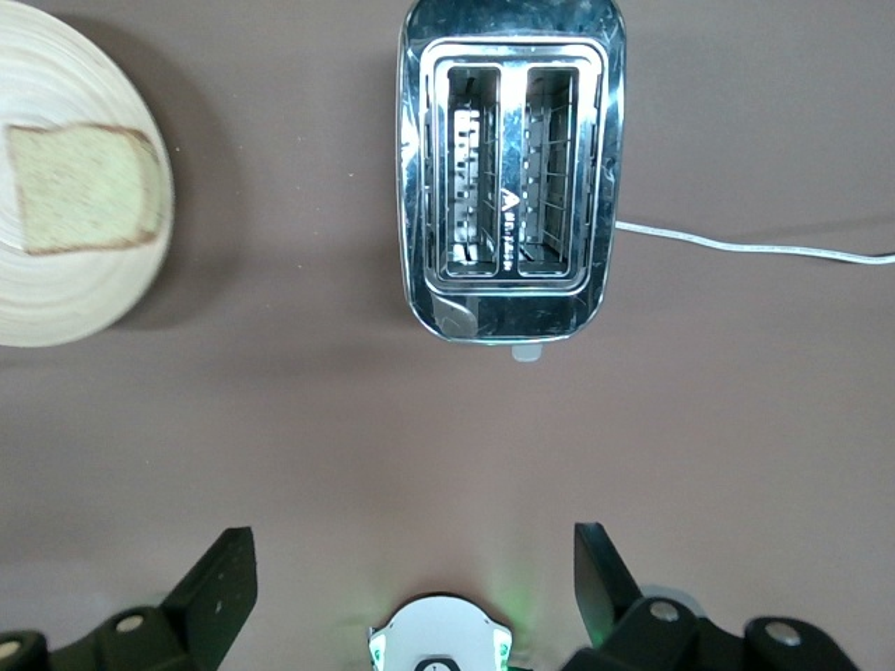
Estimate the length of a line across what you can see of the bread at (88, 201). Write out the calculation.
Actual size ≈ 11.8 cm
Edges: (82, 125), (92, 249)
Size in pixels = √((92 − 82)² + (249 − 125)²) = 124 px
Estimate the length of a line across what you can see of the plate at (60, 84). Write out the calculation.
Actual size ≈ 28.2 cm
Edges: (86, 38), (86, 336)
Size in pixels = 336 − 38 = 298 px
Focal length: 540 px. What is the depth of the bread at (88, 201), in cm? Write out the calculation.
Depth = focal length × actual size ÷ size in pixels = 540 × 11.8 ÷ 124 = 51.4 cm
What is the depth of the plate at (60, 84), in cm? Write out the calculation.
Depth = focal length × actual size ÷ size in pixels = 540 × 28.2 ÷ 298 = 51.1 cm
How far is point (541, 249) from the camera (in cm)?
44.9
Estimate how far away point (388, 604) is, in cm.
70.2
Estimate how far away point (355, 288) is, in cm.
57.5
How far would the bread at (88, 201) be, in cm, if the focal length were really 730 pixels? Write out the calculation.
Depth = focal length × actual size ÷ size in pixels = 730 × 11.8 ÷ 124 = 69.5 cm
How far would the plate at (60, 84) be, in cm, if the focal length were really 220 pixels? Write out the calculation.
Depth = focal length × actual size ÷ size in pixels = 220 × 28.2 ÷ 298 = 20.8 cm
